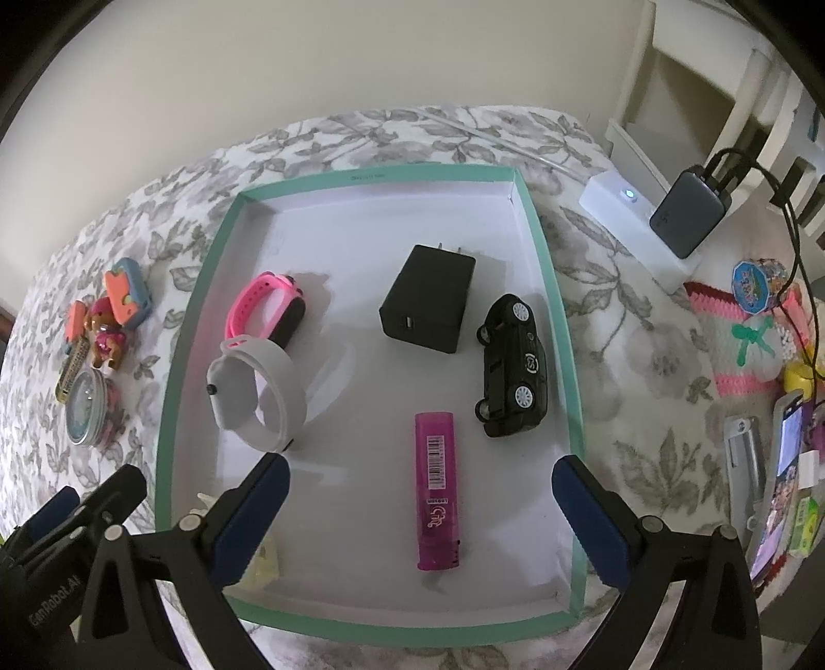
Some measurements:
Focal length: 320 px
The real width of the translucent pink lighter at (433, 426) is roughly 1.9 centimetres.
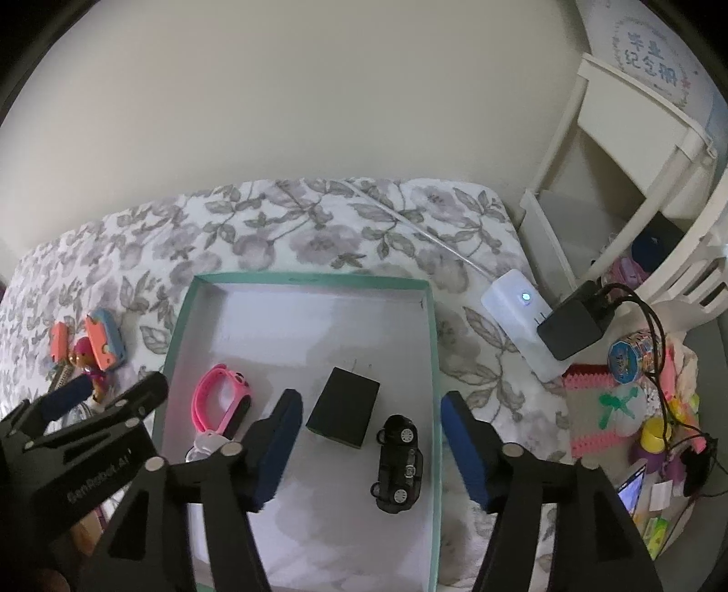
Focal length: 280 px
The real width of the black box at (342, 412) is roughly 3.9 centimetres.
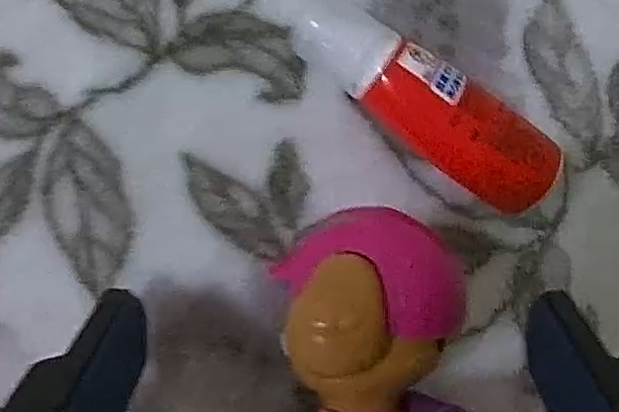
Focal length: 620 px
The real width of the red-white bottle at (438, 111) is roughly 2.3 centimetres.
